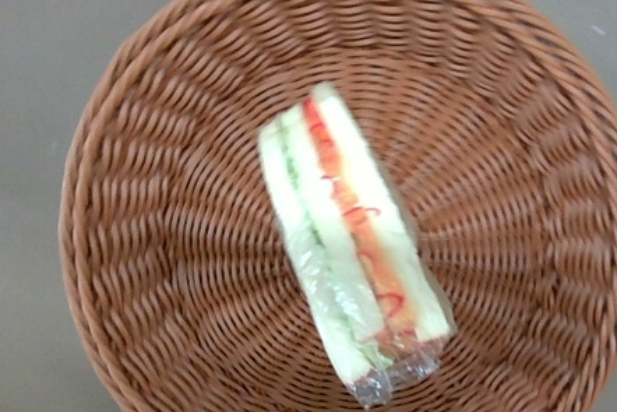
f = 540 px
1. Grasp planning: width of the sandwich? A rough figure will do. Don't use digits.
fifty millimetres
2. In the actual world, the basket seen at (x=147, y=267) is how far from the sandwich seen at (x=349, y=246)? A rough figure will do. Don't use digits.
one hundred fifty millimetres
3. Out of the basket and the sandwich, which one is the farther away?
the basket
